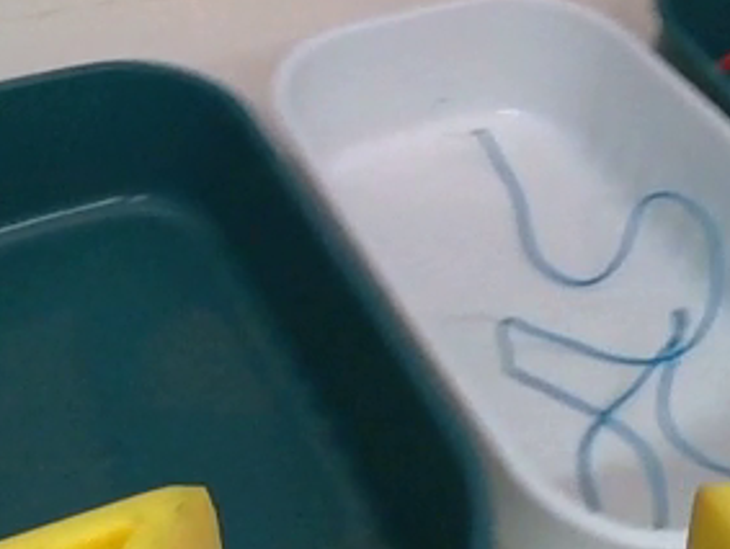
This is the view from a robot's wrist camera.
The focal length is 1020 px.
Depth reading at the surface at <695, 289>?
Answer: It's about 16.2 inches away.
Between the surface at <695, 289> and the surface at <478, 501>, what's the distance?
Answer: Close to 7.0 inches.
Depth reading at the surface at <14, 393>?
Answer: It's about 14.0 inches away.
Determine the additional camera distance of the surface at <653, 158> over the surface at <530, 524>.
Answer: 5.0 inches behind.
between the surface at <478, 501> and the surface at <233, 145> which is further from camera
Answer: The surface at <233, 145> is the farther one.
